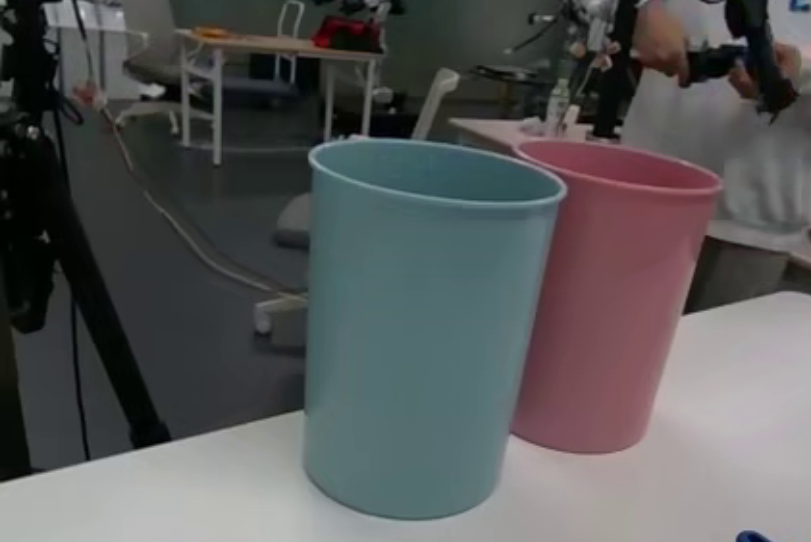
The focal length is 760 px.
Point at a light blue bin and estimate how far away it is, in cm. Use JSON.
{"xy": [422, 294], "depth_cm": 38.6}
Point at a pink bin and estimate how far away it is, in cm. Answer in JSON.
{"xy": [625, 247], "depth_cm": 48.7}
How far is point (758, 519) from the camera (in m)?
0.521
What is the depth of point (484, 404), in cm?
44.1
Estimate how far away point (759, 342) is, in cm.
83.6
